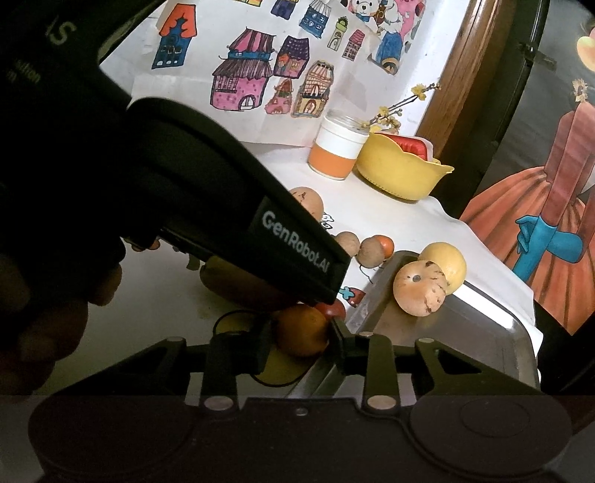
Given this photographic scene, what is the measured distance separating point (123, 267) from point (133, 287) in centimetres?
2.0

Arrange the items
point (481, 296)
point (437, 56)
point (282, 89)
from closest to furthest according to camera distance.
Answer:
point (481, 296) → point (282, 89) → point (437, 56)

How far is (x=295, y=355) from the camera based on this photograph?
15.2 cm

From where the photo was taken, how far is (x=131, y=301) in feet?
0.474

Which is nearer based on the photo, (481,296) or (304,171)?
(481,296)

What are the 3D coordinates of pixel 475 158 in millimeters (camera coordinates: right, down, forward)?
(506, -285, 655)

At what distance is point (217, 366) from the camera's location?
0.237 feet

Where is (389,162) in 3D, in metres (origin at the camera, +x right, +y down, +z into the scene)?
(0.151, -0.159, 0.436)

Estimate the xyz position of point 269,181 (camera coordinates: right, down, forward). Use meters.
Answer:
(-0.007, -0.017, 0.062)

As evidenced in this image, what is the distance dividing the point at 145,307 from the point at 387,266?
213 millimetres

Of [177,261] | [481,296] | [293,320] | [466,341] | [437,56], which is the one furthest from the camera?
[437,56]

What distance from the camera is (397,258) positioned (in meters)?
0.280

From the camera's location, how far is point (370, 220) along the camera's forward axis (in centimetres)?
36.7

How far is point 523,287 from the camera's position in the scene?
0.411m

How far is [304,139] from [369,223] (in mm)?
190

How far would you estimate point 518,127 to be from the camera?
1.752 ft

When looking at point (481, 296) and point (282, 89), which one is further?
point (282, 89)

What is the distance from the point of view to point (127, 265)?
16.4 cm

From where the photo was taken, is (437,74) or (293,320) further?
(437,74)

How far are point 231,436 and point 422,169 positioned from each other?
0.472 metres

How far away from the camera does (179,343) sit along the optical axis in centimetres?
8.2

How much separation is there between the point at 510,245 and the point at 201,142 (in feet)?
2.879

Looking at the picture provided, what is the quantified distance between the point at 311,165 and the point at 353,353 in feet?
1.306
